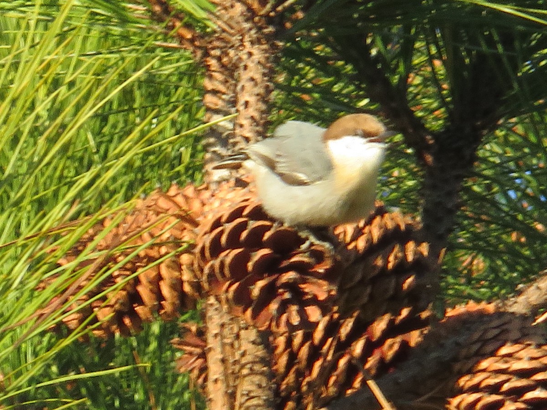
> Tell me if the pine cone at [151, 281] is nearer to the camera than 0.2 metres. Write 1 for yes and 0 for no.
0
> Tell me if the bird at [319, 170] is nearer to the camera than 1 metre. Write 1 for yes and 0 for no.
1
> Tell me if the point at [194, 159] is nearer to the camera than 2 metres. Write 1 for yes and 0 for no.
1
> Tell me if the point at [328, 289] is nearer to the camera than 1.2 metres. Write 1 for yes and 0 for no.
1
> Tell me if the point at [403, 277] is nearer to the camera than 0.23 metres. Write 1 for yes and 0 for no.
0
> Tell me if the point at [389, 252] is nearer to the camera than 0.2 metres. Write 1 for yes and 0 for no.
0
